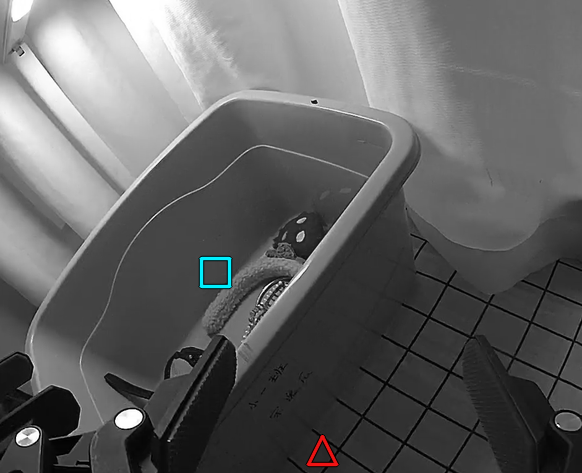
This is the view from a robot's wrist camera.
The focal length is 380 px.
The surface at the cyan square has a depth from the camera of 45 centimeters.
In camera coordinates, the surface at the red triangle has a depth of 32 centimeters.
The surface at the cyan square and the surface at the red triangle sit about 24 centimeters from each other.
